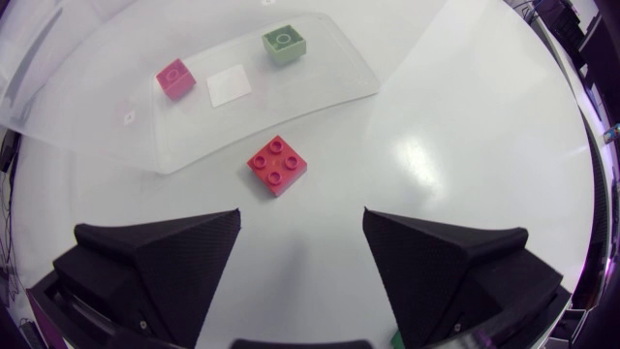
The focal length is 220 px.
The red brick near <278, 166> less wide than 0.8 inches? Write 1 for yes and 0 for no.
0
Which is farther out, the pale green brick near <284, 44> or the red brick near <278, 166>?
pale green brick
